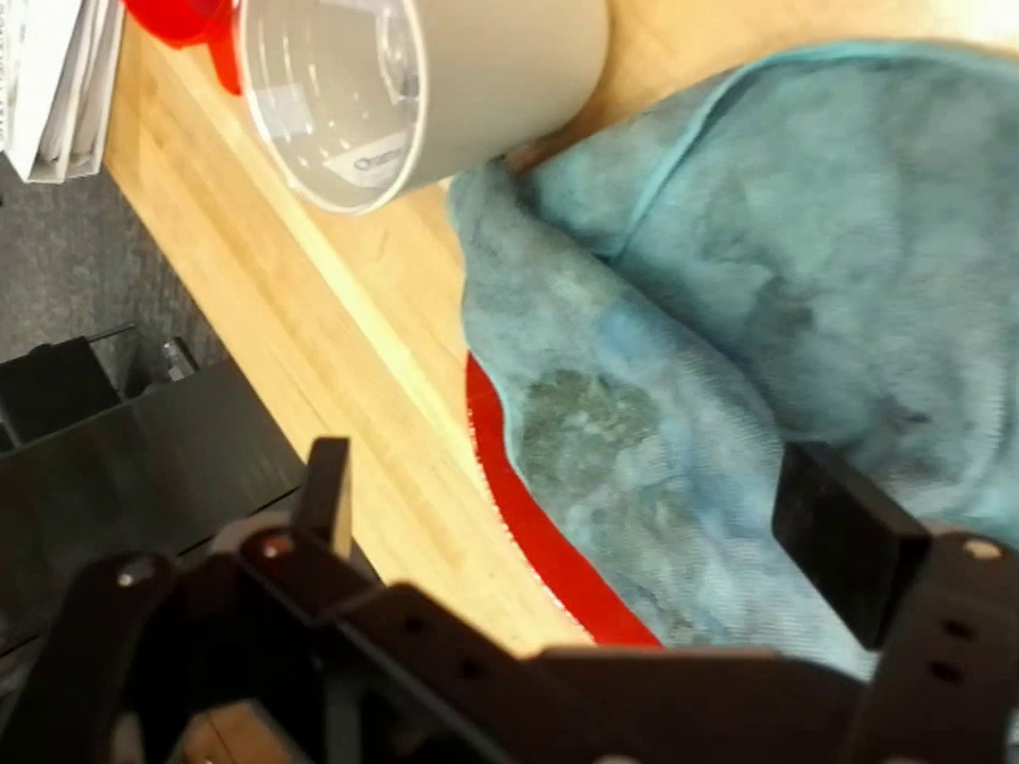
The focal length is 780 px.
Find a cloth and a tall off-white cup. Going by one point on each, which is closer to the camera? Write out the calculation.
Cloth: pixel (791, 266), depth ≈ 27.3 cm
Tall off-white cup: pixel (400, 88), depth ≈ 32.7 cm
Comparison: 27.3 < 32.7
Closer to the camera: cloth
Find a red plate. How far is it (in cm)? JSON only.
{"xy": [565, 571], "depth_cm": 40.6}
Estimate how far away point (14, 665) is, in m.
1.788
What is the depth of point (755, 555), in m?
0.277
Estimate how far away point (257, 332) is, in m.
0.620
